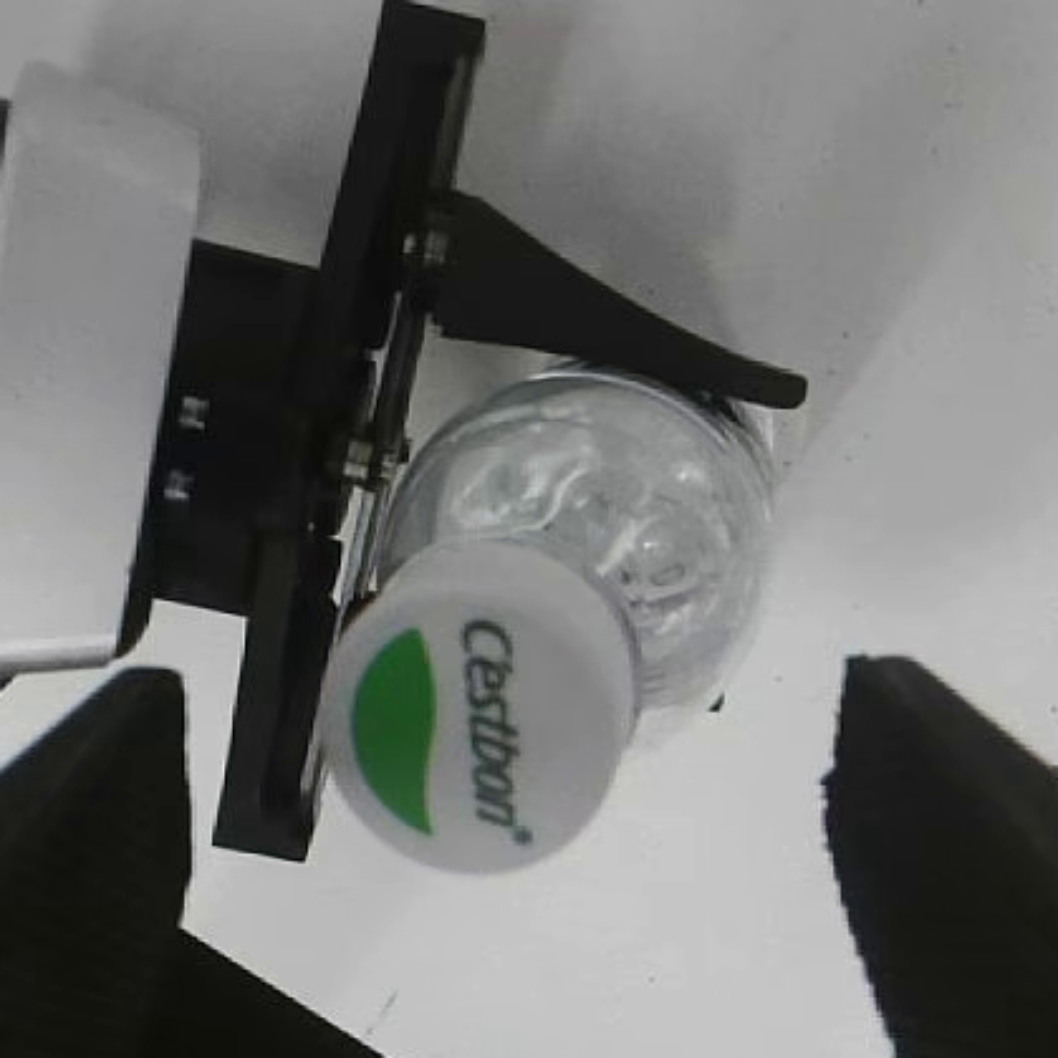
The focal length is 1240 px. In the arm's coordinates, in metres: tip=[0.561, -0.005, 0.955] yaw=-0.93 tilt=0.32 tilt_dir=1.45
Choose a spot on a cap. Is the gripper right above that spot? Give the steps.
Cap: at (465, 736)
Spot straight below the gripper: (515, 755)
Gap right in the picture: about -0.005 m
Gap up in the picture: about 0.002 m
Picture right, in the arm's axes = (cos(yaw), sin(yaw)) = (cos(-0.93), sin(-0.93)) = (0.598, -0.802)
Picture up, in the arm's axes = (-sin(yaw), cos(yaw)) = (0.802, 0.598)
Move = gap right * picture right + gap up * picture up = -0.005 * (0.598, -0.802) + 0.002 * (0.802, 0.598) = (-0.001, 0.005) m
Target = tip + move = (0.561, -0.005) + (-0.001, 0.005) = (0.560, 0.000) m
Distance to move = sqrt((-0.001)^2 + 0.005^2) = 0.005 m
Lined up (within 0.02 m)? 0.005 < 0.02, so yes
